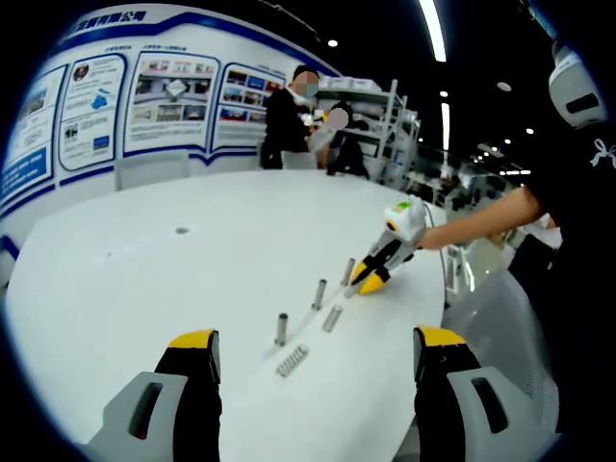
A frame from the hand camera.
> Okay, point (199, 340) versus point (298, 202): which one's closer to the camera?
I'd say point (199, 340).
> Report the depth value at point (327, 322). Answer in inches.
The camera is 11.6 inches from point (327, 322).
> Does point (361, 317) or point (334, 91) sit farther from the camera?
Point (334, 91) is deeper.
> Which is further off, point (298, 214) or point (462, 173)?
The farther one is point (462, 173).
> what is distance between point (334, 91) and point (298, 214)
Answer in inches.
It comes to 96.7 inches.
